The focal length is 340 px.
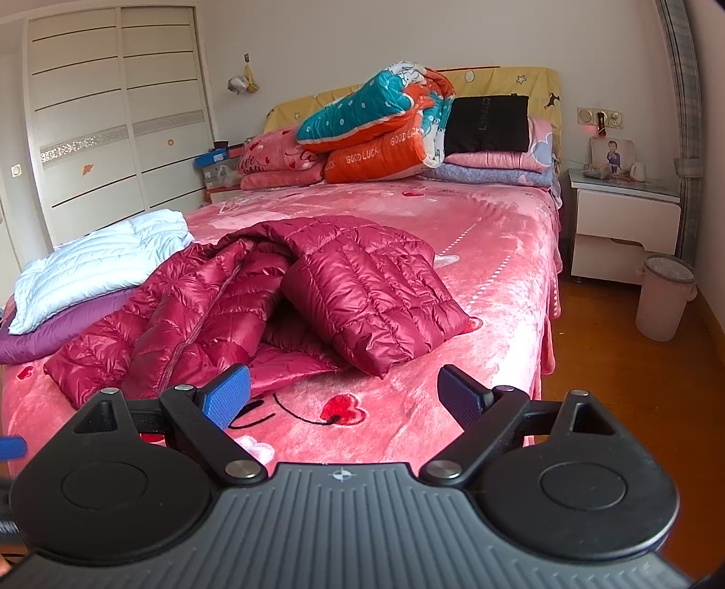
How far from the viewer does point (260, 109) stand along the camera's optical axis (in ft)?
6.852

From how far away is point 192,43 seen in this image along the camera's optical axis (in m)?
1.977

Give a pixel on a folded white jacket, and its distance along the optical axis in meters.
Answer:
(97,267), 0.457 meters

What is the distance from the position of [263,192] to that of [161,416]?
1.776m

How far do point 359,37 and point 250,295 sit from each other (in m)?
1.840

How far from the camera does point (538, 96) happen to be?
1.174 meters

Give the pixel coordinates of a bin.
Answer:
(665, 297)

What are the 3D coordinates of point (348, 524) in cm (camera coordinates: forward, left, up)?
(4.5, 0.2, -3.6)

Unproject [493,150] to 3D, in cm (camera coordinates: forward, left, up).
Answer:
(114.5, -49.6, 54.0)

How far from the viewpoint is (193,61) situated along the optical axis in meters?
2.054

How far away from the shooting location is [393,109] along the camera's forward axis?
3.627ft

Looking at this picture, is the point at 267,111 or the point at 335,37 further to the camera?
the point at 267,111

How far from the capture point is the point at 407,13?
134.0 cm

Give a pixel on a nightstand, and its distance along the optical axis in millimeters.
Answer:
[623,225], 998 millimeters

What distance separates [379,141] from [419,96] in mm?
251

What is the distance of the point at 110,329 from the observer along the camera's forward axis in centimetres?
37.6

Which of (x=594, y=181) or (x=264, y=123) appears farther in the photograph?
(x=264, y=123)

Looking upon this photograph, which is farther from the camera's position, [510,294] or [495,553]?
[510,294]

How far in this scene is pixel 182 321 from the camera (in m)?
0.358

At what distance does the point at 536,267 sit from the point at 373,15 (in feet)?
5.622
